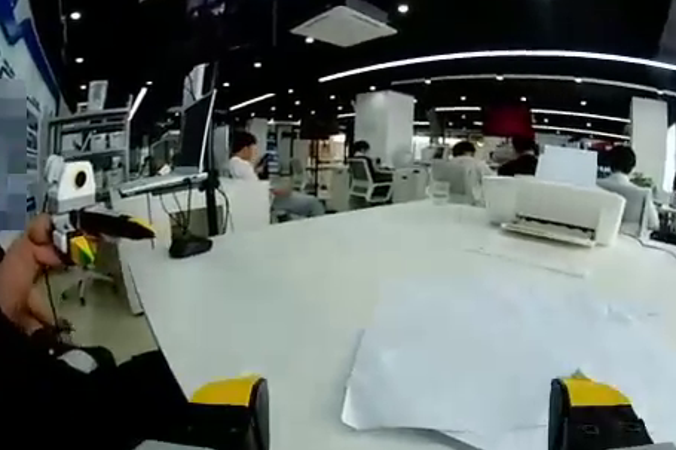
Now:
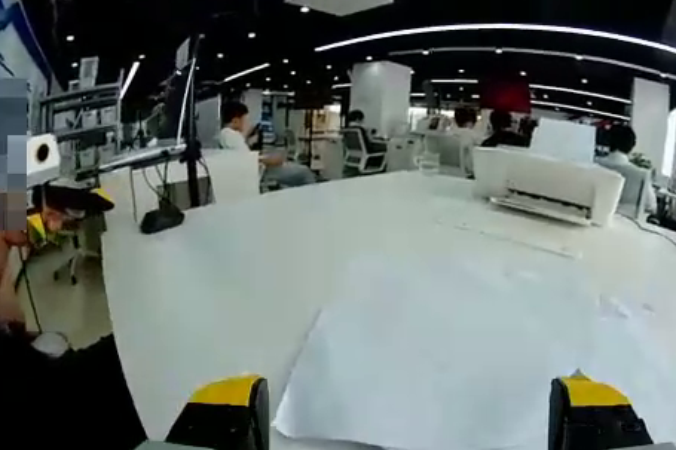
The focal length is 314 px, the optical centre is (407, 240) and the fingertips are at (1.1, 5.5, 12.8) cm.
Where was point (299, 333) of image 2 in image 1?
[346, 347]
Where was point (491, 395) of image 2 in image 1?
[519, 387]
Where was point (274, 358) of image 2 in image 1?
[325, 366]
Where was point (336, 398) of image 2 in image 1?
[394, 395]
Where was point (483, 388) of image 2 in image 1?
[511, 382]
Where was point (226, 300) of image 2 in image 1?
[267, 319]
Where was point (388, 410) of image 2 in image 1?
[438, 402]
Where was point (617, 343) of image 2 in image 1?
[626, 346]
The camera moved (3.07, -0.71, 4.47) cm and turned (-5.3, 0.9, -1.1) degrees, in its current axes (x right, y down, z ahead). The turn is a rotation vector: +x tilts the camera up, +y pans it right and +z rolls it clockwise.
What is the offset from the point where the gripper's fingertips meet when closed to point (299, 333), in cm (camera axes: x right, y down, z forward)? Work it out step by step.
In image 1: (346, 347)
Lens distortion: too large to triangulate
Depth ≈ 26.0 cm
Right of the camera ≈ -9.7 cm
Down from the camera ≈ 8.3 cm
Offset = (right, down, depth) − fingertips = (-9.7, 8.3, 26.0) − (1.1, 5.5, 12.8) = (-10.8, 2.8, 13.2) cm
Would closing now pinch that exact spot? no
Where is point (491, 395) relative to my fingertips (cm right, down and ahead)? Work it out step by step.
In image 1: (519, 387)
Lens distortion: too large to triangulate
Depth ≈ 20.4 cm
Right of the camera ≈ 6.1 cm
Down from the camera ≈ 11.3 cm
Offset = (right, down, depth) − fingertips = (6.1, 11.3, 20.4) − (1.1, 5.5, 12.8) = (5.0, 5.8, 7.6) cm
Would closing now pinch that exact spot? no
